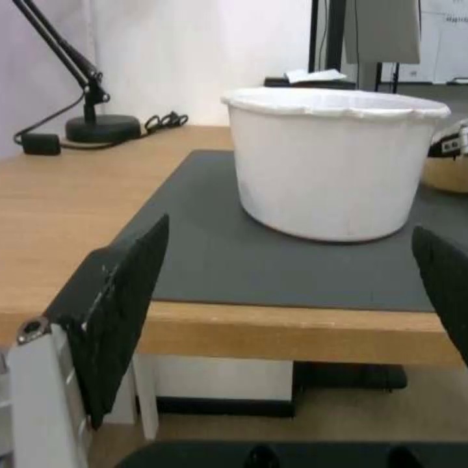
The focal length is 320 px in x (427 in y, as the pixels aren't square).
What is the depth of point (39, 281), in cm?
25.4
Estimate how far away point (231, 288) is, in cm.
25.2
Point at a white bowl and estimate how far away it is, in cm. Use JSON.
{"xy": [329, 160], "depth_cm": 26.3}
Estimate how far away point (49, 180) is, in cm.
43.9
